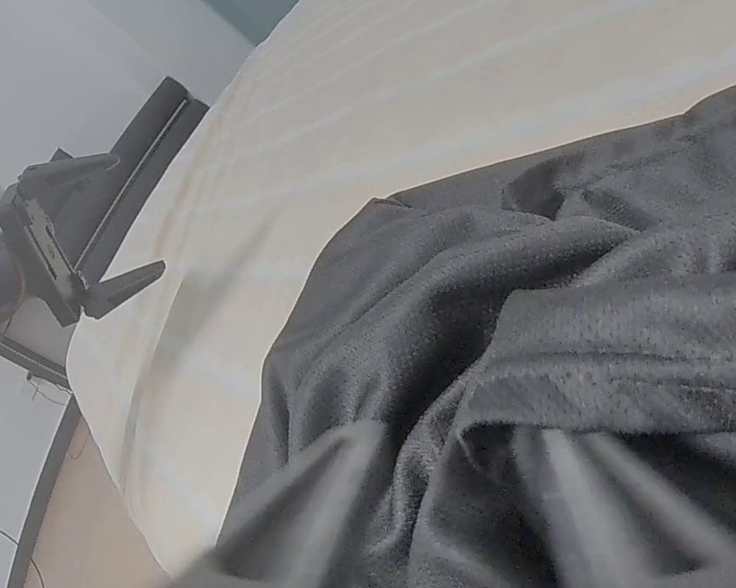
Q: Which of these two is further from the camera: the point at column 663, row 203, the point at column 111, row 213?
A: The farther one is the point at column 111, row 213.
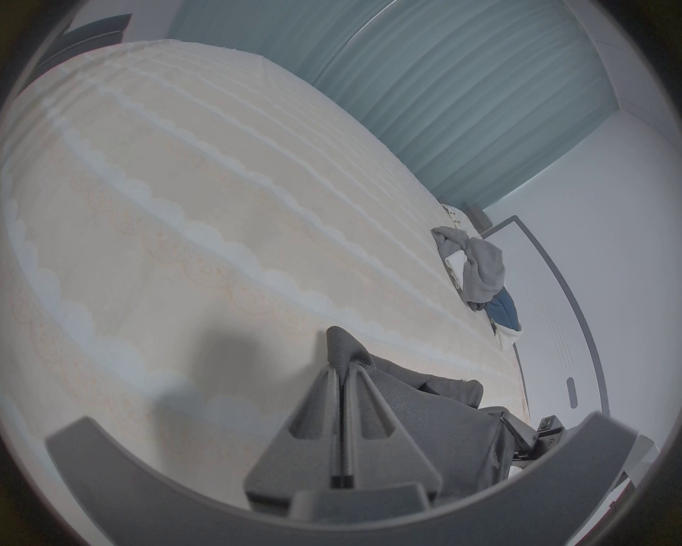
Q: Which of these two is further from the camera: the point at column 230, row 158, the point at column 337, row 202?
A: The farther one is the point at column 337, row 202.
